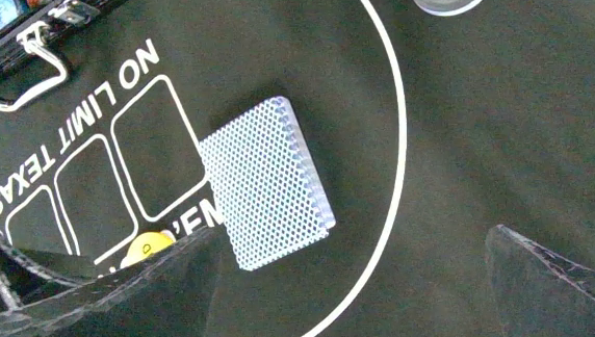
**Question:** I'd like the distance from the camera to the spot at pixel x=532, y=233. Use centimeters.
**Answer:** Its depth is about 21.0cm.

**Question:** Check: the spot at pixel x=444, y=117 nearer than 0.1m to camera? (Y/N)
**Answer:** N.

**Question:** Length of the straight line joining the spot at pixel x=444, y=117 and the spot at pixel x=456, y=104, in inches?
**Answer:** Around 0.4in, point to point.

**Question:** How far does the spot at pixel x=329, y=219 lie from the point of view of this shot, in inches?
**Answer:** About 10.4in.

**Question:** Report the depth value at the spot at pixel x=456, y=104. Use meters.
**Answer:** About 0.234m from the camera.

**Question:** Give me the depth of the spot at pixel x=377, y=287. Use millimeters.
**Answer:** It's 251mm away.

